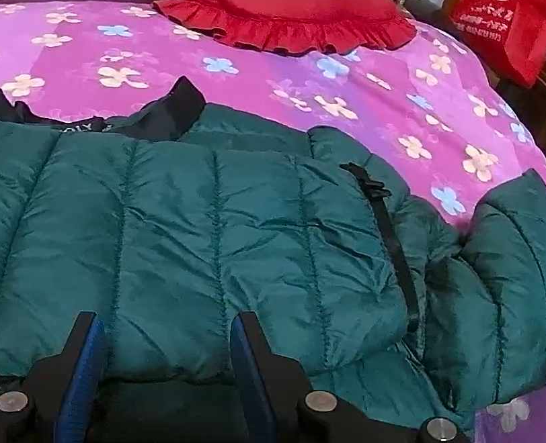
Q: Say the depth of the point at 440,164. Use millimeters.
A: It's 405 mm away.
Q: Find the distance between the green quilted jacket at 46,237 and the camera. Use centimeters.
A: 15.9 cm from the camera.
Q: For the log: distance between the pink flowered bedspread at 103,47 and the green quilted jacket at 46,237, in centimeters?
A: They're about 31.2 cm apart.
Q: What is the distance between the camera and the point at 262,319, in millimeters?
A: Roughly 184 mm from the viewpoint.
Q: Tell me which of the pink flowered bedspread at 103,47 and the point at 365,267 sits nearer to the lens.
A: The nearer one is the point at 365,267.
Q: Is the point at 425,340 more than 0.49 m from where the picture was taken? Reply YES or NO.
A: NO
